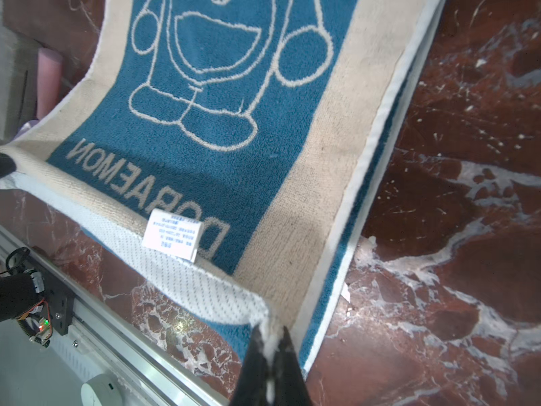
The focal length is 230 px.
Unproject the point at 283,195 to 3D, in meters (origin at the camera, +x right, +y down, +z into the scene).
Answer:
(0.009, -0.005, 0.160)

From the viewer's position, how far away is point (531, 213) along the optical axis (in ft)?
0.433

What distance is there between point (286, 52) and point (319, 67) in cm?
2.9

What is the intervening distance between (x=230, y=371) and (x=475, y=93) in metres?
0.287

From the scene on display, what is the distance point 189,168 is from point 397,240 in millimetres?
164

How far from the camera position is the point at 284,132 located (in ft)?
0.539

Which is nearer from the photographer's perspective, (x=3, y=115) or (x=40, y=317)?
(x=3, y=115)

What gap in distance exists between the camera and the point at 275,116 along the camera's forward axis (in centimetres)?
16.7

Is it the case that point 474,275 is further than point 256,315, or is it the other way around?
point 474,275

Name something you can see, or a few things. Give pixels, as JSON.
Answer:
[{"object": "care label", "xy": [173, 239]}]

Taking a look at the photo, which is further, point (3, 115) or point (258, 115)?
point (3, 115)

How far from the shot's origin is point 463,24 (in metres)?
0.142

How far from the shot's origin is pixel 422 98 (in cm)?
15.1

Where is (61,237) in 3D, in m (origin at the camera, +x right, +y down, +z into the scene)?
(-0.340, 0.052, 0.366)

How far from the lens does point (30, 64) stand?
35.9 cm

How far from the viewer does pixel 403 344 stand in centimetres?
16.2

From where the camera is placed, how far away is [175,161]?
0.631 feet

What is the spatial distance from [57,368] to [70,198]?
0.390 m
